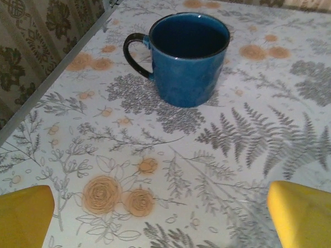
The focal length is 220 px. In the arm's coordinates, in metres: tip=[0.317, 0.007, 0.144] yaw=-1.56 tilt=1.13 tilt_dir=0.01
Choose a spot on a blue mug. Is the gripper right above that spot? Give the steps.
Blue mug: at (190, 60)
Spot straight below the gripper: (161, 242)
Gap right in the image ≈ 0.033 m
Gap up in the image ≈ 0.145 m
Image right, in the arm's axes = (cos(yaw), sin(yaw)) = (cos(-1.56), sin(-1.56)) = (0.011, -1.000)
Image up, in the arm's axes = (-sin(yaw), cos(yaw)) = (1.000, 0.011)
Move = gap right · image right + gap up · image up = 0.033 · (0.011, -1.000) + 0.145 · (1.000, 0.011) = (0.145, -0.031) m
New position = tip + move = (0.317, 0.007) + (0.145, -0.031) = (0.462, -0.024) m
Length of the move = √(0.145² + (-0.031)²) = 0.148 m
Lined up (within 0.02 m)? 0.148 ≥ 0.02, so no
